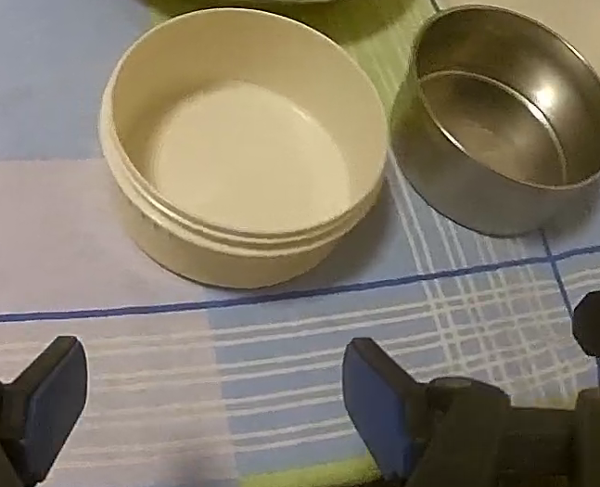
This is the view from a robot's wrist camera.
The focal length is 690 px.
Query: What's the spatial distance between the cream bowl seen at (242, 160) and the spot at (536, 253)? Round it. Don't use digits.
Result: Fifteen centimetres.
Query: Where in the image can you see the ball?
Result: Ball not found.
Query: Would you say the steel bowl seen at (504, 118) lies more than 30 centimetres from where the camera is? (yes/no)
Result: Yes.
Query: distance from camera to the spot at (505, 100)? Round it. Don't use digits.
Result: Thirty-six centimetres.
